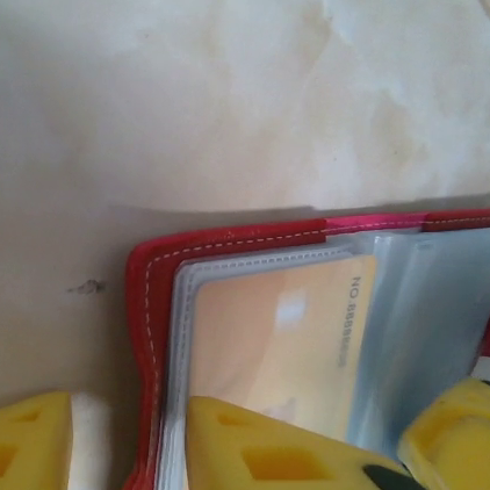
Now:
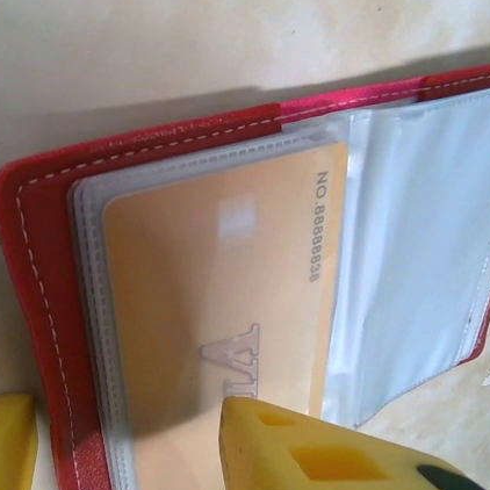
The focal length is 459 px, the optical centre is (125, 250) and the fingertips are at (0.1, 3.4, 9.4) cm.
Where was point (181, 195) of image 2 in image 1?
[253, 285]
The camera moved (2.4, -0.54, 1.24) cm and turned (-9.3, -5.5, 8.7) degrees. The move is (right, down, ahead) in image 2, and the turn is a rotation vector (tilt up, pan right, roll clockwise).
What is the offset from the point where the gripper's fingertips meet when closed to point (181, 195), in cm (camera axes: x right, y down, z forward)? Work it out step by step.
Same point in image 1: (253, 285)
Lens distortion: small
Corrected for the turn = (253, 285) rotated by (9.3, 5.5, -8.7) degrees = (301, 186)
Parallax in x = 301 - 181 = 120 px
Pixels from centre = 301 - 125 = 176 px
Depth = (focal length * move right - pixels from centre * move ahead) / parallax = (459 * 2.4 - 176 * 1.24) / 120 = (1101.6 - 218.24) / 120 = 883.36 / 120 = 7.4 cm
Right of the camera = (x - centre x) * depth / focal length = (181 - 125) * 7.4 / 459 = 0.9 cm
Down from the camera = (y - centre y) * depth / focal length = (195 - 250) * 7.4 / 459 = -0.9 cm
Offset = (right, down, depth) - fingertips = (0.9, -0.9, 7.4) - (0.1, 3.4, 9.4) = (0.8, -4.3, -2.0) cm
Would closing now pinch that exact spot? no
